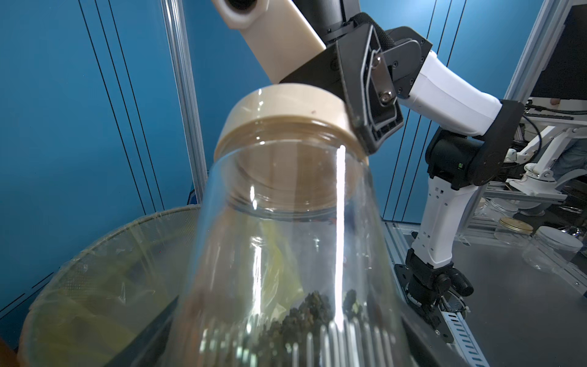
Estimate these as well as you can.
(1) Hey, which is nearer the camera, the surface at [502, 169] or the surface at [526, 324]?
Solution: the surface at [502, 169]
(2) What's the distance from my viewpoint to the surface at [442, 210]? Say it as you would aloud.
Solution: three hundred ninety-one millimetres
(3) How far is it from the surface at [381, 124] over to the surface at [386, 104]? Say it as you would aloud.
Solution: seventeen millimetres
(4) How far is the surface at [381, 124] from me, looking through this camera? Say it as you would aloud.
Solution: one hundred twenty-one millimetres
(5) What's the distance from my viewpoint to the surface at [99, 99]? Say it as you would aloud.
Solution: four hundred sixty-eight millimetres
